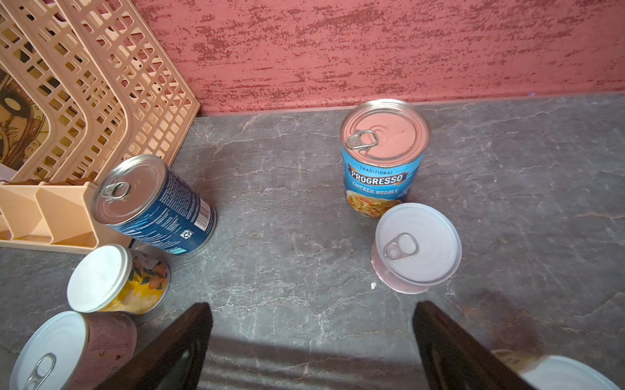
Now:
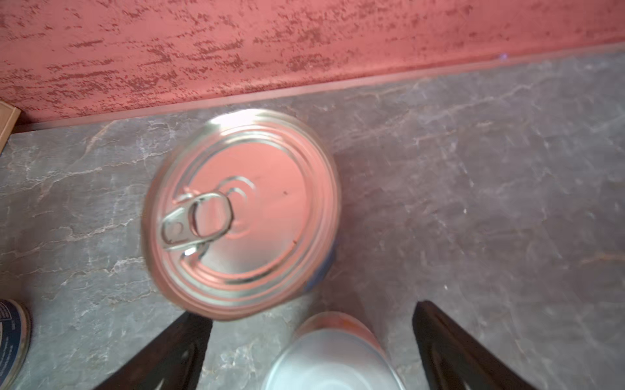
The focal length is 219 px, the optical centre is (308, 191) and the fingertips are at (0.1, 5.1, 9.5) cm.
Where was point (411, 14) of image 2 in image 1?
[464, 63]
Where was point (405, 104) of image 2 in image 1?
[456, 117]
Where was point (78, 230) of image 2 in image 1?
[241, 171]
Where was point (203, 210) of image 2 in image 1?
[364, 136]
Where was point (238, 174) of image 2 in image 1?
[378, 124]
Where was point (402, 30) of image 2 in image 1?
[456, 72]
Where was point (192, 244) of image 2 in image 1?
[362, 146]
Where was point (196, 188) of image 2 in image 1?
[360, 128]
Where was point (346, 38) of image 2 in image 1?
[417, 75]
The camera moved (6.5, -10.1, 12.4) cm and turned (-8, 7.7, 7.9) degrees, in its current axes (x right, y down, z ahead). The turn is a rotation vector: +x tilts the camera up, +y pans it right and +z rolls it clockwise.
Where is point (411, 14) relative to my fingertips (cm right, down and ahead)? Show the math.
Same point in image 1: (464, 63)
Lens distortion: small
With the camera's turn undone = (464, 63) rotated by (8, -7.7, -7.9) degrees = (415, 11)
Disparity in x = 415 - 411 = 4 px, too small to triangulate
Depth ≈ 21.7 cm
Right of the camera ≈ 10.3 cm
Down from the camera ≈ -16.3 cm
Offset = (right, down, depth) - fingertips = (10.3, -16.3, 21.7) - (0.1, 5.1, 9.5) = (10.2, -21.4, 12.2) cm
Would the fingertips close on that exact spot? no
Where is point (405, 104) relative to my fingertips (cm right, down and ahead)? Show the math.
Same point in image 1: (456, 117)
Lens distortion: small, but non-square pixels can throw off triangulation
Depth ≈ 23.1 cm
Right of the camera ≈ 10.2 cm
Down from the camera ≈ -8.5 cm
Offset = (right, down, depth) - fingertips = (10.2, -8.5, 23.1) - (0.1, 5.1, 9.5) = (10.1, -13.6, 13.6) cm
Would the fingertips close on that exact spot? no
